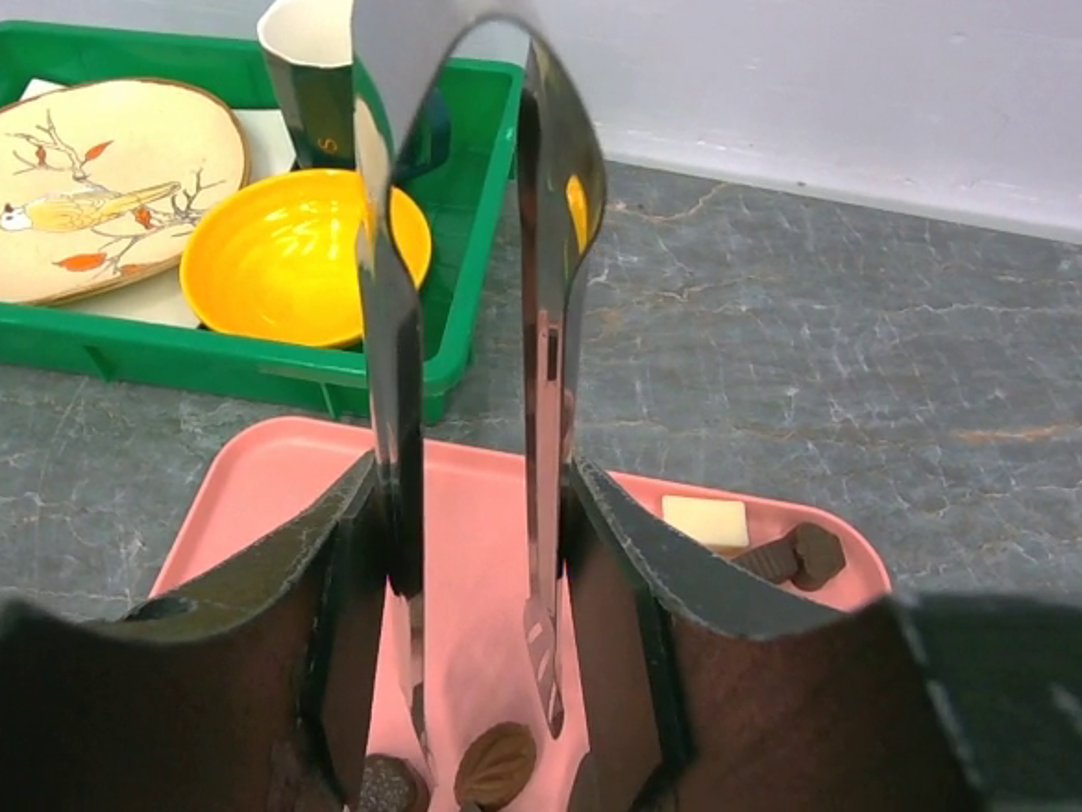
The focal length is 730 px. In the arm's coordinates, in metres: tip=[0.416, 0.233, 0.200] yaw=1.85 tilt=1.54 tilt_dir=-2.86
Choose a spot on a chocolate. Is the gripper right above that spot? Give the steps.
Chocolate: at (805, 557)
Going straight down, the gripper lands at: (487, 700)
Gap right in the picture ~ 0.135 m
Gap up in the picture ~ 0.052 m
Picture right, in the arm's axes = (cos(yaw), sin(yaw)) = (cos(1.85), sin(1.85)) = (-0.276, 0.961)
Picture up, in the arm's axes = (-sin(yaw), cos(yaw)) = (-0.961, -0.276)
Move = gap right * picture right + gap up * picture up = 0.135 * (-0.276, 0.961) + 0.052 * (-0.961, -0.276) = (-0.087, 0.115) m
Goal = tip + move = (0.416, 0.233) + (-0.087, 0.115) = (0.329, 0.348) m
Distance to move = sqrt((-0.087)**2 + 0.115**2) = 0.144 m
Lined up (within 0.02 m)? 0.144 >= 0.02, so no
